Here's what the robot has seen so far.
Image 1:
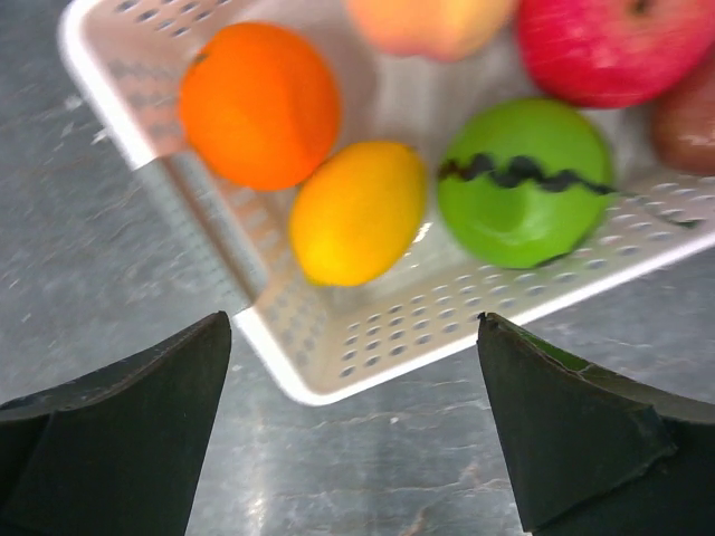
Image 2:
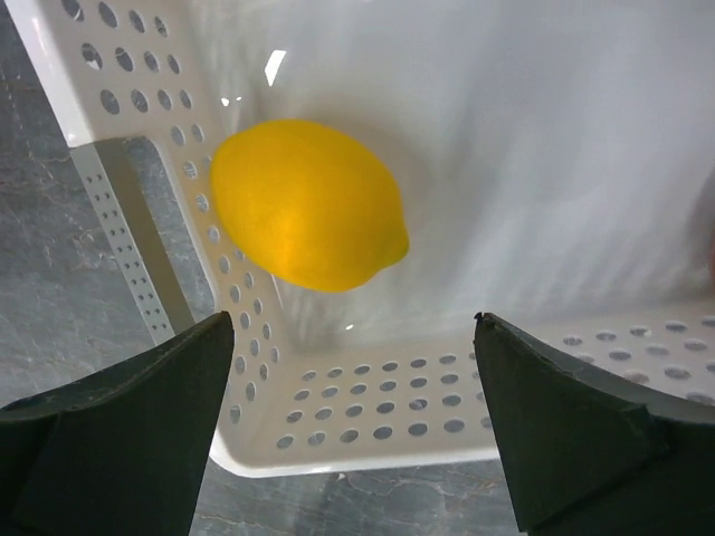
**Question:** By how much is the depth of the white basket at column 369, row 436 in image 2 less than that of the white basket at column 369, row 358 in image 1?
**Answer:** 2.0 inches.

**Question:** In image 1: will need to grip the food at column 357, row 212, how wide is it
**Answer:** Approximately 2.8 inches.

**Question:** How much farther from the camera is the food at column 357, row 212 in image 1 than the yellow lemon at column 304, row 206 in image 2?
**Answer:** 2.1 inches.

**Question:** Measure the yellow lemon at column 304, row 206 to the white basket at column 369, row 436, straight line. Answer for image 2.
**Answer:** Approximately 3.9 inches.

